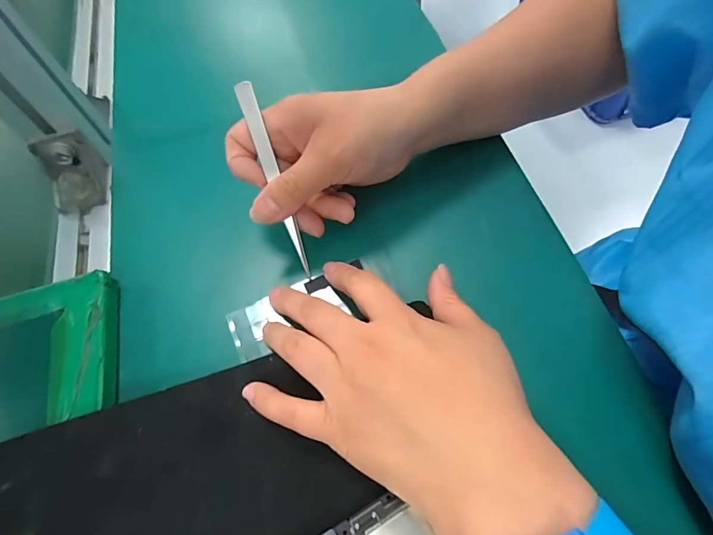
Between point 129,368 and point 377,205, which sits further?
point 377,205

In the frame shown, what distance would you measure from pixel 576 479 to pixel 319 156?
192 mm

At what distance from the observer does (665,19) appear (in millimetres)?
223

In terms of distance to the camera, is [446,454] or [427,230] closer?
[446,454]

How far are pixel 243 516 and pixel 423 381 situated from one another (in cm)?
11.8

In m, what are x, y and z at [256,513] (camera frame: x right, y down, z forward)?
(-0.051, 0.124, 0.209)

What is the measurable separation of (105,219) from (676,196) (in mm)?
362

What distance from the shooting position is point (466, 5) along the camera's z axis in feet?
6.17

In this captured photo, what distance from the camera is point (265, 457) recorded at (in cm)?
22.2

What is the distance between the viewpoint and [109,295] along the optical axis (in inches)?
10.31

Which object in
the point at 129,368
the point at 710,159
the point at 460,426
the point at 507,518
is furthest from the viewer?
the point at 129,368

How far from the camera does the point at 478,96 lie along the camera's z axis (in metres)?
0.27

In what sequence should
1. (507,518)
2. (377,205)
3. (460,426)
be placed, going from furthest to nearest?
(377,205) → (460,426) → (507,518)

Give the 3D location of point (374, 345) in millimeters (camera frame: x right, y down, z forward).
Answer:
(9, 37, 198)

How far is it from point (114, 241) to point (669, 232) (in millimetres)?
350

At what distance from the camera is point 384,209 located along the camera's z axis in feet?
0.95

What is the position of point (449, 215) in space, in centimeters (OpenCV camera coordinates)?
(6.6, -3.7, 29.7)

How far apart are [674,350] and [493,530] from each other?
0.367 feet

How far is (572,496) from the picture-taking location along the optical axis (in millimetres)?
145

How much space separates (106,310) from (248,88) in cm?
16.0

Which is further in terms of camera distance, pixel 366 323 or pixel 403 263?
pixel 403 263

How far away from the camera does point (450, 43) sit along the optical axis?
1926 mm

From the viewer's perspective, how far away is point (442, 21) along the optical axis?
1922 mm
